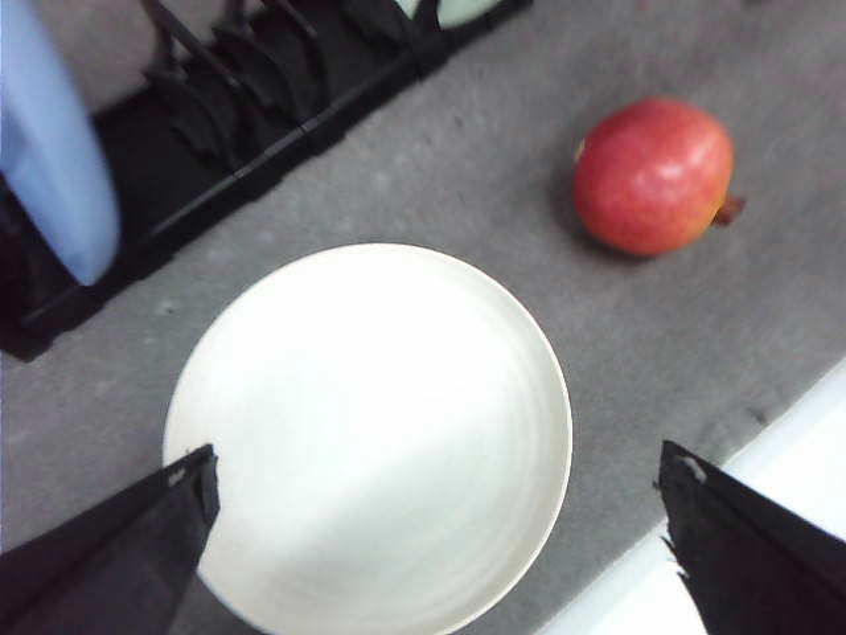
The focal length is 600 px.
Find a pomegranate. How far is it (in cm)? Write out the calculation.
Pixel: (653, 166)
Edge pixels: (621, 110), (687, 243)
Apparent size = √((687 − 621)² + (243 − 110)²) = 148 px
Real size ≈ 7.8 cm
Distance = focal length × real size / apparent size = 600 × 7.8 / 148 = 31.6 cm
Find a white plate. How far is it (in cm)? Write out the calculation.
Pixel: (377, 393)
Edge pixels: (165, 439), (570, 439)
Apparent size = 570 − 165 = 405 px
Real size ≈ 20.4 cm
Distance = focal length × real size / apparent size = 600 × 20.4 / 405 = 30.2 cm
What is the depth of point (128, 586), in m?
0.089
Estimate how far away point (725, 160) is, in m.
0.307
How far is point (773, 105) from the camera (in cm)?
39.2
